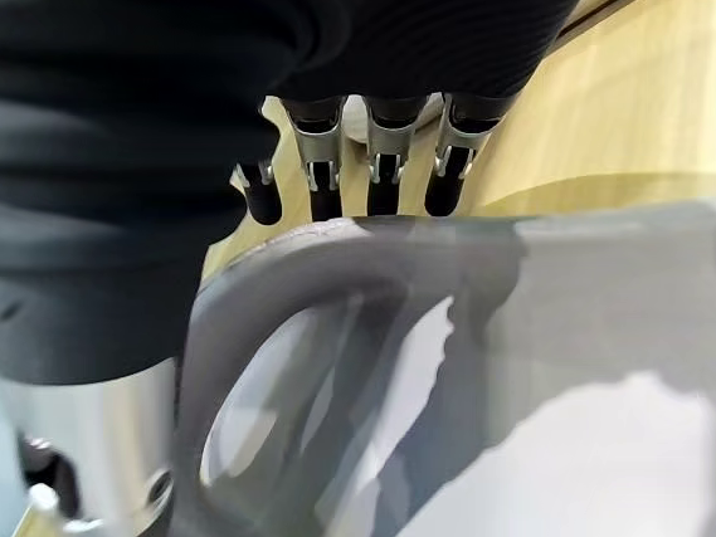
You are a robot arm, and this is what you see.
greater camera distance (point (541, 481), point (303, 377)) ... Point (303, 377).
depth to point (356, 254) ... 14 centimeters.
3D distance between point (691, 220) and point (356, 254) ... 11 centimeters.
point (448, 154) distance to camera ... 13 centimeters.
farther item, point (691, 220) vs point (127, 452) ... Point (691, 220).
